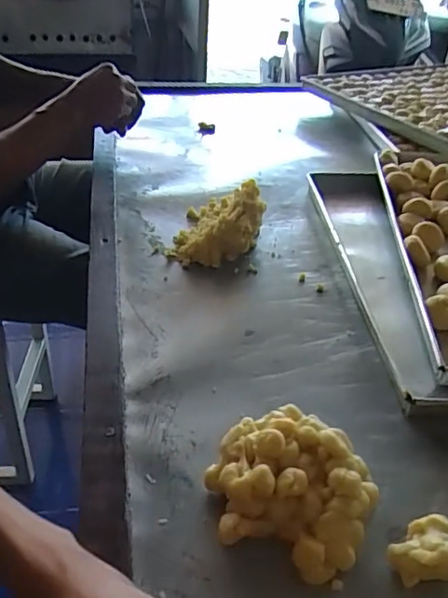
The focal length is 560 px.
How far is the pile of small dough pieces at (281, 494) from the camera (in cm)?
43.7
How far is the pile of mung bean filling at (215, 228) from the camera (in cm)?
75.6
